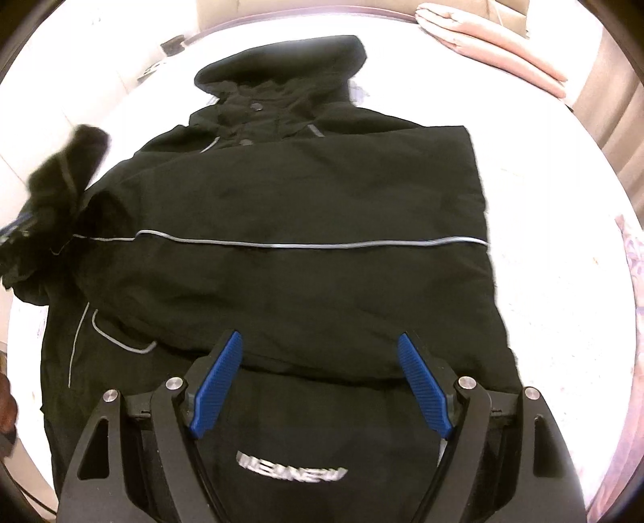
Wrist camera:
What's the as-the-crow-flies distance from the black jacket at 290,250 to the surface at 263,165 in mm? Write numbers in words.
One hundred six millimetres
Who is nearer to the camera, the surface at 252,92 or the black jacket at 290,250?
The black jacket at 290,250
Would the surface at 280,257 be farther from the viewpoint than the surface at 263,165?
No
